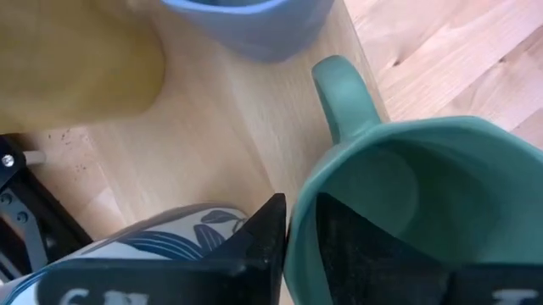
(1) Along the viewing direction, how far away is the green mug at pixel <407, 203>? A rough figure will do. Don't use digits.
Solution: Sixteen centimetres
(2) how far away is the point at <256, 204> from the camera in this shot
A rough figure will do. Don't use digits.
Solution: Twenty centimetres
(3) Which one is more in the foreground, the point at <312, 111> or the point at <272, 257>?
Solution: The point at <272, 257>
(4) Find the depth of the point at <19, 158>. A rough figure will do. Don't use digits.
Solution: Twenty-three centimetres
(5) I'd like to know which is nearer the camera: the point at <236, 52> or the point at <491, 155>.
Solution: The point at <491, 155>
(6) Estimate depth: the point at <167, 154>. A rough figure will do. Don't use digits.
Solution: Twenty centimetres
